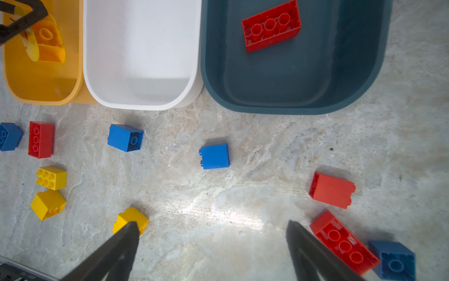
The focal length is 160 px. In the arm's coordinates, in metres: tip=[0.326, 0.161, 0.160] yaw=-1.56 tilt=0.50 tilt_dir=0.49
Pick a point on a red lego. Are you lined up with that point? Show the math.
Red lego: pixel (329, 230)
Where the gripper would land: (235, 173)
Gap right in the picture ~ 0.116 m
Gap up in the picture ~ -0.055 m
Picture right, in the arm's axes = (cos(yaw), sin(yaw)) = (cos(-1.56), sin(-1.56)) = (0.011, -1.000)
Picture up, in the arm's axes = (-sin(yaw), cos(yaw)) = (1.000, 0.011)
Move = gap right * picture right + gap up * picture up = 0.116 * (0.011, -1.000) + (-0.055) * (1.000, 0.011) = (-0.054, -0.117) m
Goal = tip + move = (0.326, 0.161) + (-0.054, -0.117) = (0.272, 0.044) m
Distance to move = sqrt((-0.054)**2 + (-0.117)**2) = 0.129 m
Lined up (within 0.02 m)? 0.129 >= 0.02, so no
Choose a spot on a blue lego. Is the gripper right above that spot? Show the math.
Blue lego: pixel (214, 154)
Where the gripper would land: (235, 173)
Gap right in the picture ~ -0.029 m
Gap up in the picture ~ 0.027 m
Picture right, in the arm's axes = (cos(yaw), sin(yaw)) = (cos(-1.56), sin(-1.56)) = (0.011, -1.000)
Picture up, in the arm's axes = (-sin(yaw), cos(yaw)) = (1.000, 0.011)
Move = gap right * picture right + gap up * picture up = -0.029 * (0.011, -1.000) + 0.027 * (1.000, 0.011) = (0.027, 0.029) m
Goal = tip + move = (0.326, 0.161) + (0.027, 0.029) = (0.353, 0.190) m
Distance to move = sqrt(0.027**2 + 0.029**2) = 0.040 m
Lined up (within 0.02 m)? 0.040 >= 0.02, so no
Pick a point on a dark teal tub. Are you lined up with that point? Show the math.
Dark teal tub: pixel (309, 74)
Where the gripper would land: (235, 173)
Gap right in the picture ~ 0.096 m
Gap up in the picture ~ 0.125 m
Picture right, in the arm's axes = (cos(yaw), sin(yaw)) = (cos(-1.56), sin(-1.56)) = (0.011, -1.000)
Picture up, in the arm's axes = (-sin(yaw), cos(yaw)) = (1.000, 0.011)
Move = gap right * picture right + gap up * picture up = 0.096 * (0.011, -1.000) + 0.125 * (1.000, 0.011) = (0.126, -0.095) m
Goal = tip + move = (0.326, 0.161) + (0.126, -0.095) = (0.452, 0.066) m
Distance to move = sqrt(0.126**2 + (-0.095)**2) = 0.158 m
Lined up (within 0.02 m)? 0.158 >= 0.02, so no
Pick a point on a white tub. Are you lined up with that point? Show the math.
White tub: pixel (141, 36)
Where the gripper would land: (235, 173)
Gap right in the picture ~ -0.151 m
Gap up in the picture ~ 0.206 m
Picture right, in the arm's axes = (cos(yaw), sin(yaw)) = (cos(-1.56), sin(-1.56)) = (0.011, -1.000)
Picture up, in the arm's axes = (-sin(yaw), cos(yaw)) = (1.000, 0.011)
Move = gap right * picture right + gap up * picture up = -0.151 * (0.011, -1.000) + 0.206 * (1.000, 0.011) = (0.204, 0.153) m
Goal = tip + move = (0.326, 0.161) + (0.204, 0.153) = (0.530, 0.314) m
Distance to move = sqrt(0.204**2 + 0.153**2) = 0.255 m
Lined up (within 0.02 m)? 0.255 >= 0.02, so no
